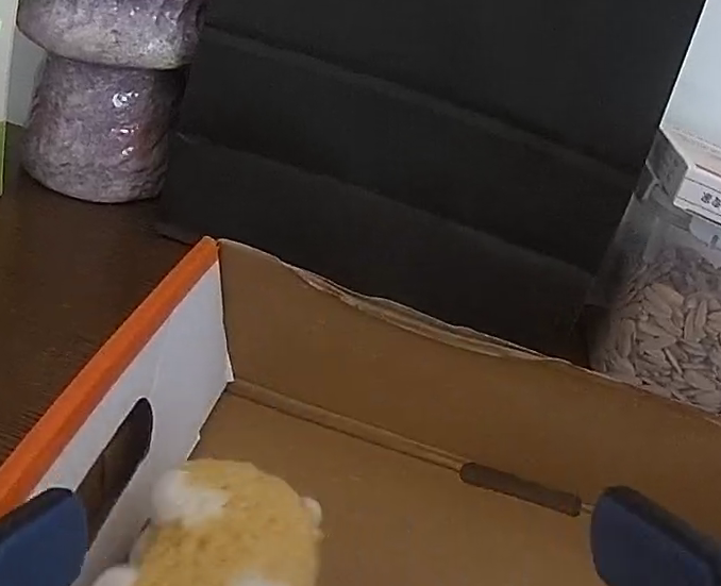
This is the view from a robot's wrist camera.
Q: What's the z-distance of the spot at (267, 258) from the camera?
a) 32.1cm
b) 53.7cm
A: a)
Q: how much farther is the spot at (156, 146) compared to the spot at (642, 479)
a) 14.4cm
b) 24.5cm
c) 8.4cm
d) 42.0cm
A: a)
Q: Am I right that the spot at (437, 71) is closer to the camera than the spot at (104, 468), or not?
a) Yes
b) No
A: b)
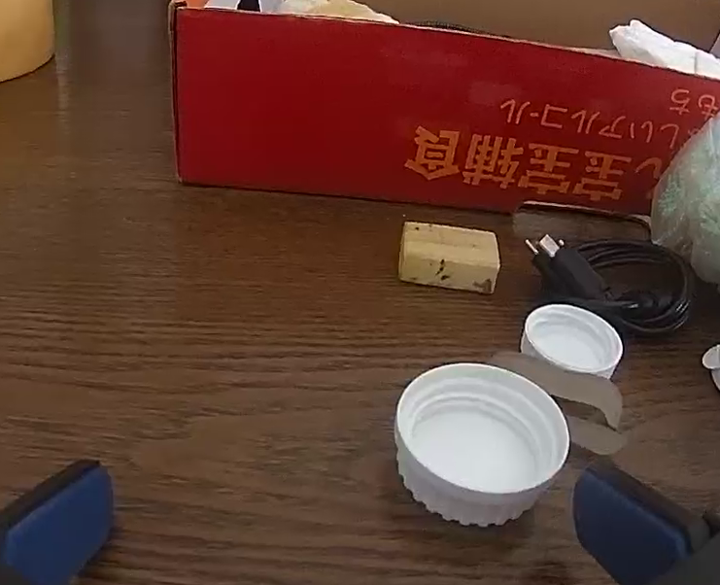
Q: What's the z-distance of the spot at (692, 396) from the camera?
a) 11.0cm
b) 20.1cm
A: b)
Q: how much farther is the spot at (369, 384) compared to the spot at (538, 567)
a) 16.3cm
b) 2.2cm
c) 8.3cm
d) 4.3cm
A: d)
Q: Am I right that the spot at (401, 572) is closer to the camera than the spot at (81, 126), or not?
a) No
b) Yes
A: b)
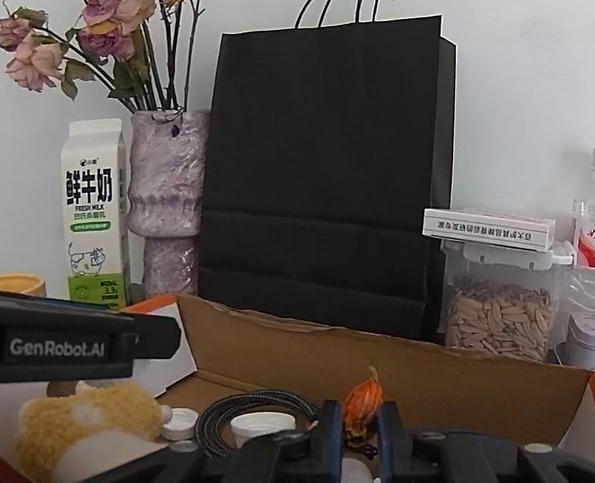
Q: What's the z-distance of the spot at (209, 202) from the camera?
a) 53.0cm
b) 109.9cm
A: a)
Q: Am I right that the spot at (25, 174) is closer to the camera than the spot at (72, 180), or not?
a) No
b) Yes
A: a)
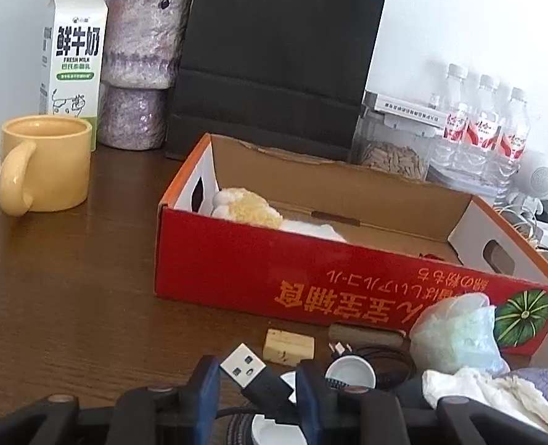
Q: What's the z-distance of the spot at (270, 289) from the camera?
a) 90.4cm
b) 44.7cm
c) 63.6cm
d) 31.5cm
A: d)
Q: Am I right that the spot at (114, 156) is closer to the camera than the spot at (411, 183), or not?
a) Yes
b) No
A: b)
